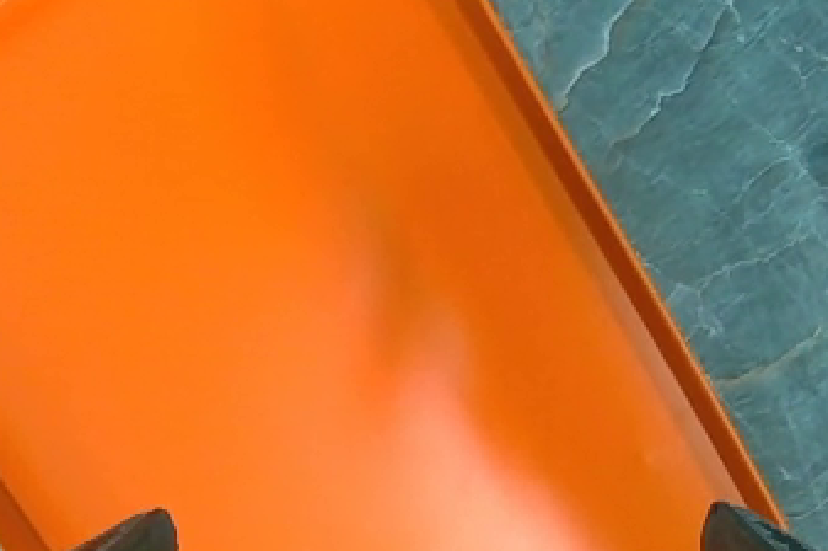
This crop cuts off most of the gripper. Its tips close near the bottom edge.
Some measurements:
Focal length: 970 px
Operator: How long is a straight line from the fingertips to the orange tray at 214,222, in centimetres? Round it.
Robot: 16 cm
